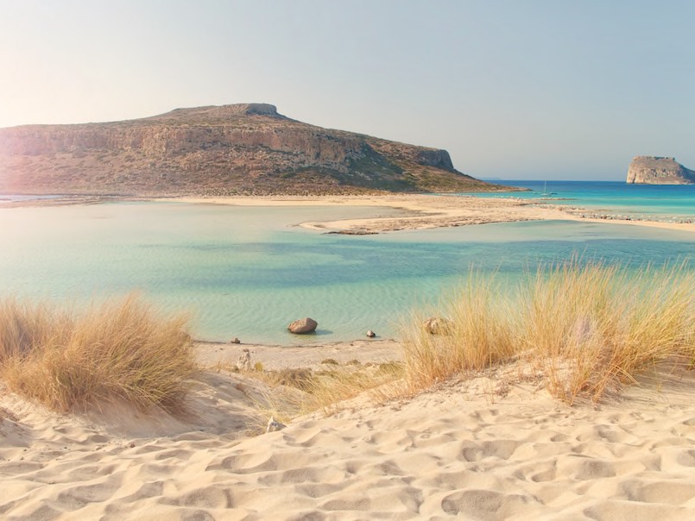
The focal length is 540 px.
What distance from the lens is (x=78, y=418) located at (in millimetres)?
4348

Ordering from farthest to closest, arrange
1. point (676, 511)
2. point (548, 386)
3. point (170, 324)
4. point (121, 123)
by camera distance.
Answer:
1. point (121, 123)
2. point (170, 324)
3. point (548, 386)
4. point (676, 511)

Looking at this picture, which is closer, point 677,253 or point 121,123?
point 677,253

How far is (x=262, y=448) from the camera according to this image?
3519 millimetres

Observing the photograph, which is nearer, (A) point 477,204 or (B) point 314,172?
(A) point 477,204

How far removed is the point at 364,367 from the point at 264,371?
1.43 m

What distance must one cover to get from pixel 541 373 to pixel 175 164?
60135mm

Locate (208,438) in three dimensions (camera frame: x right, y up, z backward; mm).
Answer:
(-1162, -1488, -4461)

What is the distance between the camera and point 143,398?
471cm

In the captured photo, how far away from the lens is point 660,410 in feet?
12.9

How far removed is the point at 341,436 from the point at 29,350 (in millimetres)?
3585

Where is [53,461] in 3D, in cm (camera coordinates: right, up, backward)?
(-198, -135, -355)

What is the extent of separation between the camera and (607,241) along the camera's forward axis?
22.2m

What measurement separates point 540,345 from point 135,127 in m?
71.7

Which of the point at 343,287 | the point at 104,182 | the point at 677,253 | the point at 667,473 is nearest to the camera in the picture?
the point at 667,473

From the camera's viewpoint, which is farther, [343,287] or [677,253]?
[677,253]

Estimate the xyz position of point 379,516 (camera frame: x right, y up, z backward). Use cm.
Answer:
(15, -122, -259)

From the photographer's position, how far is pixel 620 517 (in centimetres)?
248

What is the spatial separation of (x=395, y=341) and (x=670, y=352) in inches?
187

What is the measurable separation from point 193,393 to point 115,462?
231cm

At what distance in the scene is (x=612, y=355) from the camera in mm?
4413

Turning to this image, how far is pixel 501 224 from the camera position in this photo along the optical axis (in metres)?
29.2

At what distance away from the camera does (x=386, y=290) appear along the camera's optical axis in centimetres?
1285
